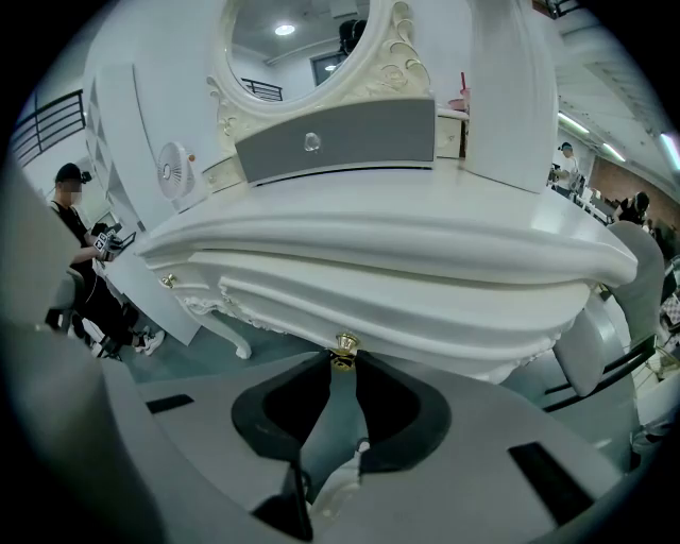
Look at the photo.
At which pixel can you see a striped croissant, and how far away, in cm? I can't answer that: there isn't a striped croissant in the photo.
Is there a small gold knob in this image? Yes.
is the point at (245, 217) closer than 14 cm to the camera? Yes.
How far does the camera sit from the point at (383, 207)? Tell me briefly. Maybe 7.2 cm.
